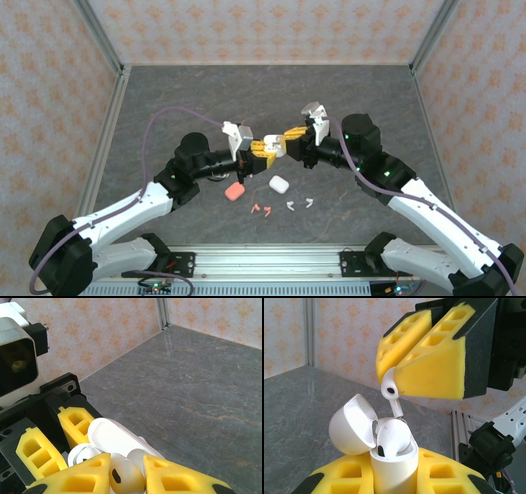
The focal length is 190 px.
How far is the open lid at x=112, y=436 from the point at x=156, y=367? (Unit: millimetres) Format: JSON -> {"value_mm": 551}
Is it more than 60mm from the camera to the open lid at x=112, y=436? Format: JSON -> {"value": true}
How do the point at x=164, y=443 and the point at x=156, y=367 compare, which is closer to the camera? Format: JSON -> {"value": "point at x=164, y=443"}
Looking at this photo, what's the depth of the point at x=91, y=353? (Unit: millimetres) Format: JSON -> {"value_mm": 778}
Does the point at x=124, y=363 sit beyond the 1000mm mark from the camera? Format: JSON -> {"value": false}
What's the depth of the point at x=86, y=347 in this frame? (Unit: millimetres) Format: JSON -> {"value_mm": 754}
